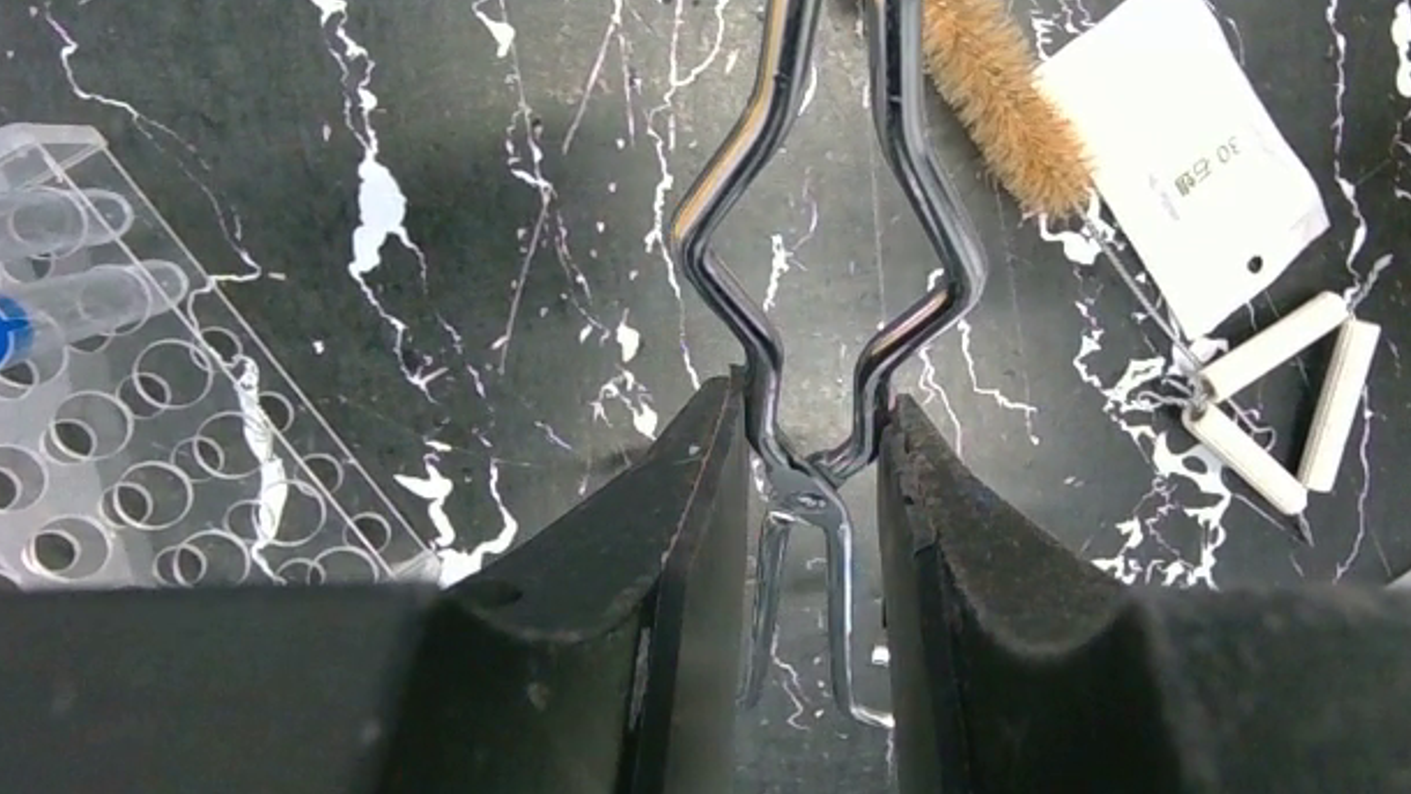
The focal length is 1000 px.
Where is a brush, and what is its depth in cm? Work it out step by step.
Location: (979, 54)
Endpoints: (944, 96), (1028, 46)
Span in the image = √((1028 - 944)² + (96 - 46)²) = 98 px
Real span ≈ 2.5 cm
Depth = focal length × real span / span in the image = 1000 × 2.5 / 98 = 25.5 cm
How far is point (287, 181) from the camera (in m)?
0.24
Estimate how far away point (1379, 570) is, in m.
0.34
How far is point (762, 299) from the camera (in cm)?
26.9
